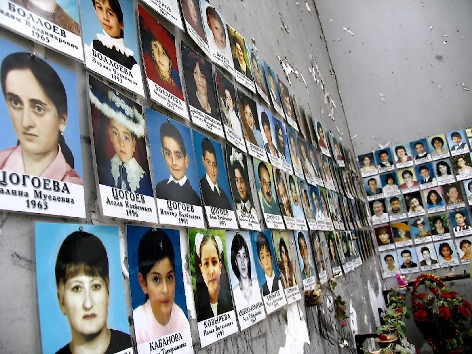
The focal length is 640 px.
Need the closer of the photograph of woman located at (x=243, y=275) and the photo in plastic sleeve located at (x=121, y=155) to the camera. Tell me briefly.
The photo in plastic sleeve is closest.

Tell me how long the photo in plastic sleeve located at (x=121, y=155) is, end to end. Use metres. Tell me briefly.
About 0.33 m.

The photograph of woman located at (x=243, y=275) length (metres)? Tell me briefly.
Probably 0.28 m.

